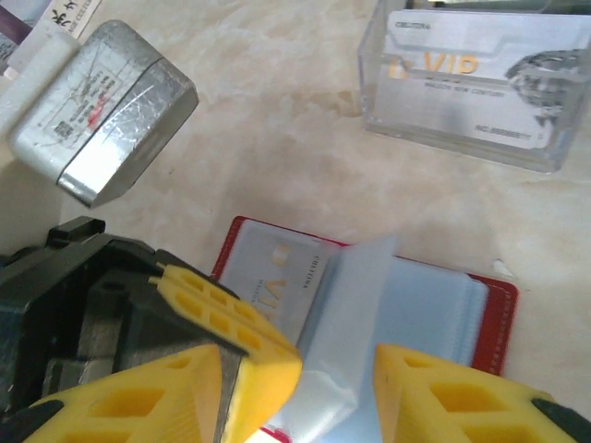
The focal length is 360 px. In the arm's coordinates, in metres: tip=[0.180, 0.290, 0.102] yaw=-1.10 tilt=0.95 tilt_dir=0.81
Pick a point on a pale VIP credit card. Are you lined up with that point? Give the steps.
Pale VIP credit card: at (278, 278)
Going straight down, the gripper lands at: (380, 372)
Offset right in the image ≈ -0.048 m
Offset up in the image ≈ 0.049 m
Image right, in the arm's axes = (cos(yaw), sin(yaw)) = (cos(-1.10), sin(-1.10)) = (0.454, -0.891)
Image up, in the arm's axes = (-sin(yaw), cos(yaw)) = (0.891, 0.454)
Move = offset right · image right + offset up · image up = -0.048 · (0.454, -0.891) + 0.049 · (0.891, 0.454) = (0.022, 0.065) m
Target = tip + move = (0.180, 0.290) + (0.022, 0.065) = (0.202, 0.355) m
Length of the move = √(0.022² + 0.065²) = 0.069 m
Lined up (within 0.02 m)? 0.069 ≥ 0.02, so no
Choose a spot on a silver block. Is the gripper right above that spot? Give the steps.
Silver block: at (112, 111)
Going straight down, the gripper lands at: (380, 372)
Offset right in the image ≈ -0.026 m
Offset up in the image ≈ 0.055 m
Image right, in the arm's axes = (cos(yaw), sin(yaw)) = (cos(-1.10), sin(-1.10)) = (0.454, -0.891)
Image up, in the arm's axes = (-sin(yaw), cos(yaw)) = (0.891, 0.454)
Move = offset right · image right + offset up · image up = -0.026 · (0.454, -0.891) + 0.055 · (0.891, 0.454) = (0.037, 0.048) m
Target = tip + move = (0.180, 0.290) + (0.037, 0.048) = (0.217, 0.338) m
Length of the move = √(0.037² + 0.048²) = 0.061 m
Lined up (within 0.02 m)? 0.061 ≥ 0.02, so no
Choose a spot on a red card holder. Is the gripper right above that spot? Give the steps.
Red card holder: at (480, 305)
Going straight down, the gripper lands at: (380, 372)
Offset right in the image ≈ 0.049 m
Offset up in the image ≈ 0.026 m
Image right, in the arm's axes = (cos(yaw), sin(yaw)) = (cos(-1.10), sin(-1.10)) = (0.454, -0.891)
Image up, in the arm's axes = (-sin(yaw), cos(yaw)) = (0.891, 0.454)
Move = offset right · image right + offset up · image up = 0.049 · (0.454, -0.891) + 0.026 · (0.891, 0.454) = (0.045, -0.032) m
Target = tip + move = (0.180, 0.290) + (0.045, -0.032) = (0.225, 0.258) m
Length of the move = √(0.045² + (-0.032)²) = 0.055 m
Lined up (within 0.02 m)? 0.055 ≥ 0.02, so no
